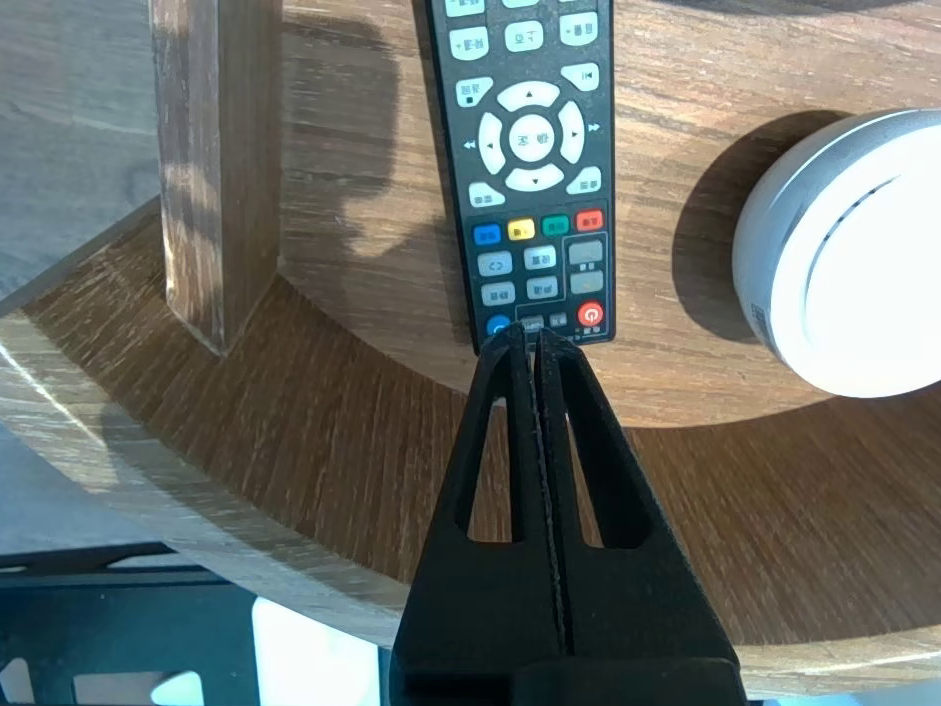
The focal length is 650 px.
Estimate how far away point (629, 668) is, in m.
0.067
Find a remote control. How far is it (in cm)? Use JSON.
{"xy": [523, 51], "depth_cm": 17.1}
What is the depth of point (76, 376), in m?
0.119
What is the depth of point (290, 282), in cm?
21.9
